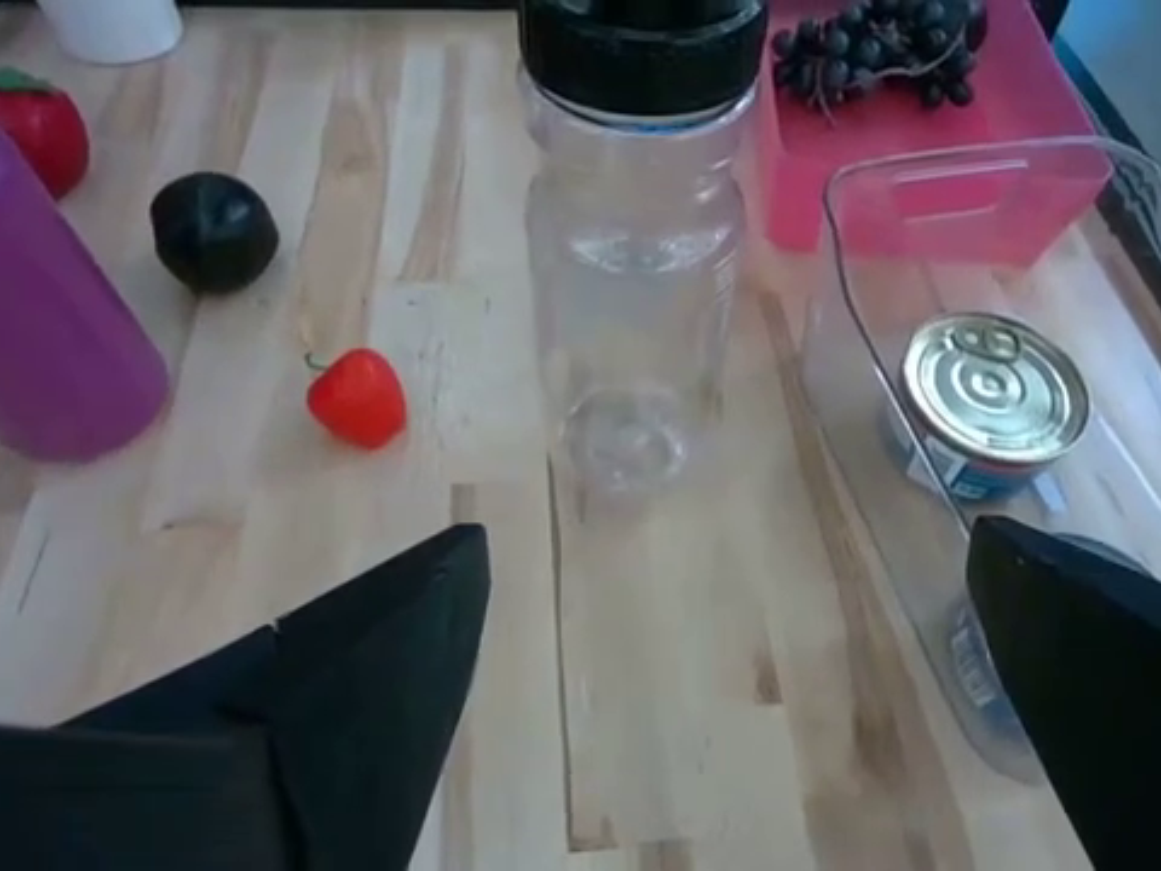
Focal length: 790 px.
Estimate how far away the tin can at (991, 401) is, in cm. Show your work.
Actual size ~ 9.0 cm
Opposite edges: (959, 498), (1017, 323)
Size in pixels = sqrt((1017 - 959)**2 + (498 - 323)**2) = 184 px
Depth = focal length * actual size / size in pixels = 790 * 9.0 / 184 = 38.6 cm
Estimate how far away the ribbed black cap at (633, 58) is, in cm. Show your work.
Actual size ~ 6.2 cm
Opposite edges: (523, 58), (760, 58)
Size in pixels = 760 - 523 = 237 px
Depth = focal length * actual size / size in pixels = 790 * 6.2 / 237 = 20.7 cm
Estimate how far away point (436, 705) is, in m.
0.09
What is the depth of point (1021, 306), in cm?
45.1
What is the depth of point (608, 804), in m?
0.29
